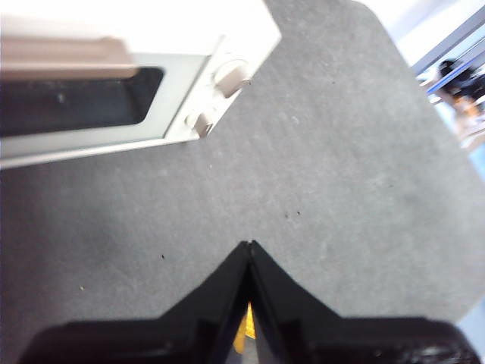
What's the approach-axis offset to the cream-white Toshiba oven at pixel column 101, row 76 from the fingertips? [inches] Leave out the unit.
5.3
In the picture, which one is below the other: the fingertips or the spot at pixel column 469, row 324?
the spot at pixel column 469, row 324
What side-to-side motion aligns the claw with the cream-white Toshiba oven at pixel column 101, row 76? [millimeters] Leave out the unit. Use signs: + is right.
-98
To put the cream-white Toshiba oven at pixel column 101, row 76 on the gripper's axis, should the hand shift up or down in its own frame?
up
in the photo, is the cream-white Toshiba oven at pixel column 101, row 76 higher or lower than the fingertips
higher
